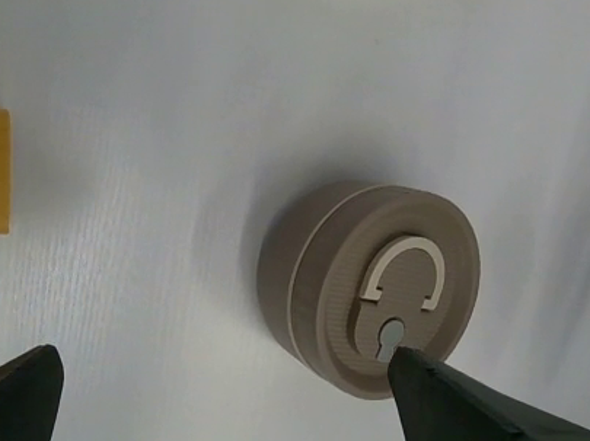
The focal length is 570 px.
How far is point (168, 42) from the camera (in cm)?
26.8
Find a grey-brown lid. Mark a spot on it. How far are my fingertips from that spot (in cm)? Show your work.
Where the fingertips would meet: at (229, 362), depth ≈ 14.9 cm
Grey-brown lid: at (366, 265), depth ≈ 27.9 cm
Ahead = object depth - fingertip depth = 27.9 - 14.9 = 13.0 cm
Right of the fingertips ≈ 6.5 cm
Down from the fingertips ≈ -3.1 cm
Distance = sqrt(ahead^2 + right^2 + down^2) = sqrt(13.0^2 + 6.5^2 + (-3.1)^2) = 14.9 cm
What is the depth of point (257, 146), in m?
0.30
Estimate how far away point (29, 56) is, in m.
0.24
